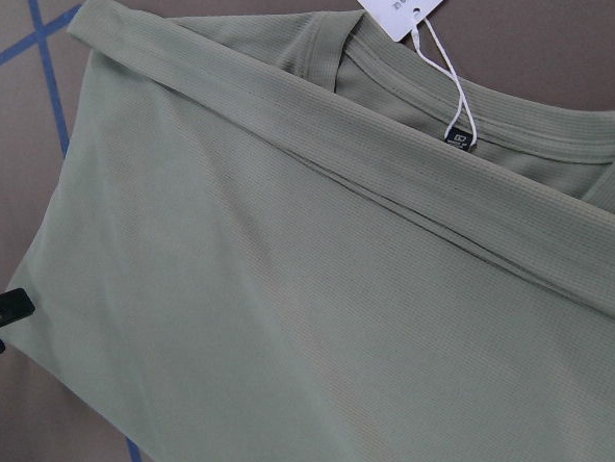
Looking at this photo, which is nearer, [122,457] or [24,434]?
[122,457]

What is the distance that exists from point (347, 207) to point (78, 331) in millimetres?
247

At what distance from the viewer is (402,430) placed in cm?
29.4

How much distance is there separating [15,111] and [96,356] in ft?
0.71

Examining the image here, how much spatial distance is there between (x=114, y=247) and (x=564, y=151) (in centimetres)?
31.1

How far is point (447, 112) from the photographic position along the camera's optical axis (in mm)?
274

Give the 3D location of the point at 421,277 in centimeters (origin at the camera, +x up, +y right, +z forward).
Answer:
(-2.7, 6.8, 28.5)

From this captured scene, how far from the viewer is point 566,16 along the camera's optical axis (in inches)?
9.78

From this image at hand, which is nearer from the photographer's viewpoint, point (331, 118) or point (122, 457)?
point (331, 118)

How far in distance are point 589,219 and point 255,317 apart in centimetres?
20.7

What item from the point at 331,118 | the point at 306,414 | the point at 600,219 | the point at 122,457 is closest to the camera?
the point at 600,219

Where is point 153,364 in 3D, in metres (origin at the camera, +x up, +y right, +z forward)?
(-0.100, -0.115, 0.361)

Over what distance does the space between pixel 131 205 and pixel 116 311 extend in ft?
0.28

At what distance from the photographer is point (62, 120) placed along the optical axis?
38.3 cm

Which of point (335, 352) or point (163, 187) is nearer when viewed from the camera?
point (335, 352)

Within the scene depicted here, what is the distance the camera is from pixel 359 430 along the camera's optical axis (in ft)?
1.00

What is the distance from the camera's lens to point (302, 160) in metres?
0.31

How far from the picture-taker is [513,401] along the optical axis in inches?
10.58

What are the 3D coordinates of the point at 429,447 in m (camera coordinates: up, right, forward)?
(-0.129, 0.072, 0.288)

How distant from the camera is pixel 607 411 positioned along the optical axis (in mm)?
252

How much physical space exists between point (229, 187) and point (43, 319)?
21.3cm

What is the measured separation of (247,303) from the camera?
0.33 m

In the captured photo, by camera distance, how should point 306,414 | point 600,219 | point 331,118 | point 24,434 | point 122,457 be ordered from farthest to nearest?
point 24,434, point 122,457, point 306,414, point 331,118, point 600,219
